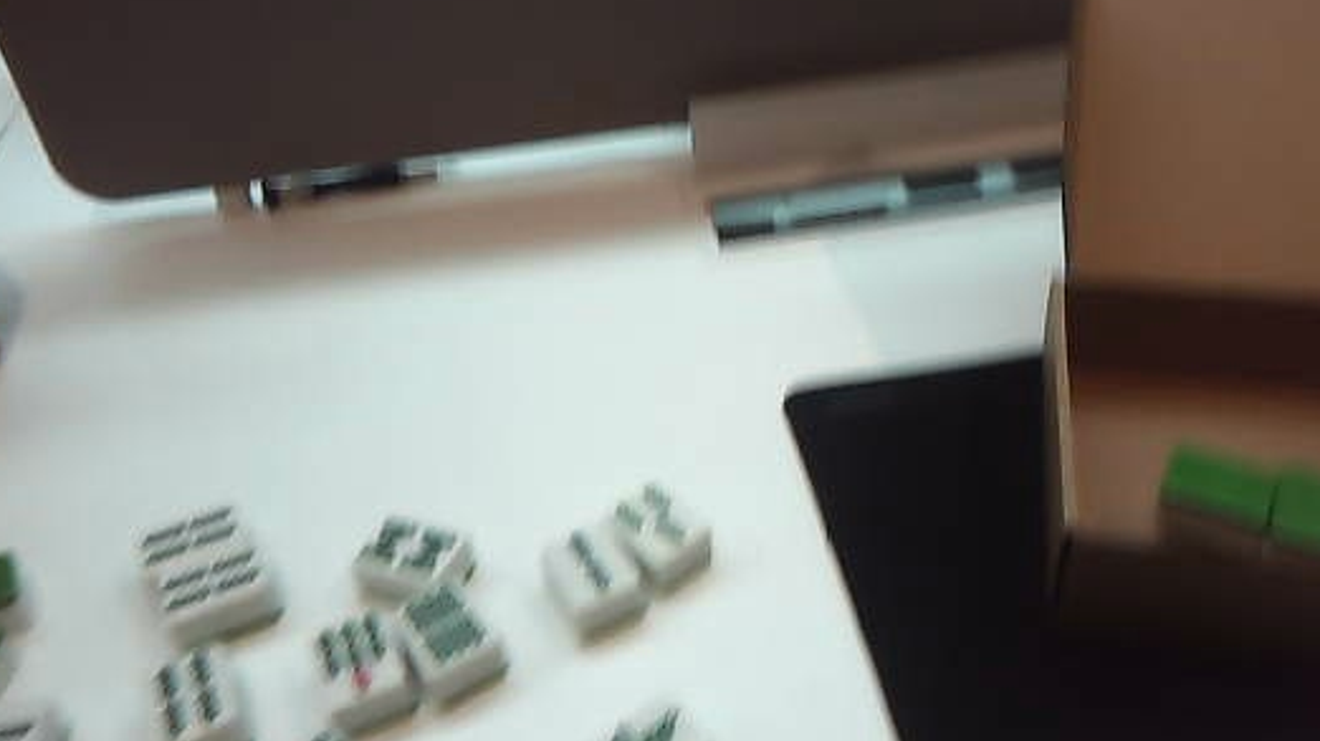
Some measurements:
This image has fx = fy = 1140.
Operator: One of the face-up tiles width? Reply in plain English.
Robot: Close to 3.3cm.
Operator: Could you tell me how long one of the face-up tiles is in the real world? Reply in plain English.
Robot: Roughly 4.7cm.
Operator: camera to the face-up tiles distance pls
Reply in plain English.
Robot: Maybe 48.1cm.
